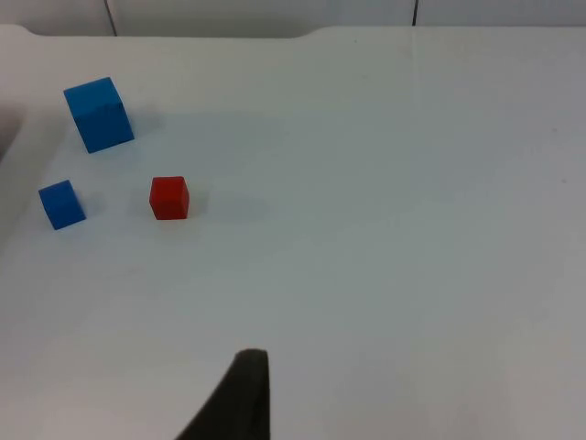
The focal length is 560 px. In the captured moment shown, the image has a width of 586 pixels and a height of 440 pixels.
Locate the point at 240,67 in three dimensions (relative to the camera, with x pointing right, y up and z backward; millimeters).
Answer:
(-63, 206, -682)

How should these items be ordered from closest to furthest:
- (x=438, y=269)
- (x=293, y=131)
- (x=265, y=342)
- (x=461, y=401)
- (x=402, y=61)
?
(x=461, y=401), (x=265, y=342), (x=438, y=269), (x=293, y=131), (x=402, y=61)

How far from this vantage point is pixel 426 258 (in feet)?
1.58

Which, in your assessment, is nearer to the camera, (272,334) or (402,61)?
(272,334)

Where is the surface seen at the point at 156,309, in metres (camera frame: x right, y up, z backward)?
(-0.112, -0.060, -0.459)

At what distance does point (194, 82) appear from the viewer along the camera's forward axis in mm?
665

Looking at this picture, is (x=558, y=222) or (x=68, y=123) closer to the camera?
(x=558, y=222)

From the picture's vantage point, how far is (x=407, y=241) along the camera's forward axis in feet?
1.62

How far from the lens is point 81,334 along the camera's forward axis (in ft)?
1.47

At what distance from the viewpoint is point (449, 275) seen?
18.49 inches

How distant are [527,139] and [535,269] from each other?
0.17 metres

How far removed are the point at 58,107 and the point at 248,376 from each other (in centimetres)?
62.6

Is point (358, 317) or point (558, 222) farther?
point (558, 222)

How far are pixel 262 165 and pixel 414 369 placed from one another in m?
0.26

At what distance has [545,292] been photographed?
45.4 cm

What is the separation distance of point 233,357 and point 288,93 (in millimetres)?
340

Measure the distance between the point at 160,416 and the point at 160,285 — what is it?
116 mm

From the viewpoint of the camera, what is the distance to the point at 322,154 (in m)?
0.57

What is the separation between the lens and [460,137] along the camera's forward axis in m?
0.58

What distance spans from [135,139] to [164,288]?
0.671 feet

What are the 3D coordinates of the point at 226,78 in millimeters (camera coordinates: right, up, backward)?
(-78, 188, -669)

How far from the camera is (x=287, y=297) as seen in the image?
0.46 metres

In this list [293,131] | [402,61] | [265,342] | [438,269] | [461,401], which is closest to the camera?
[461,401]
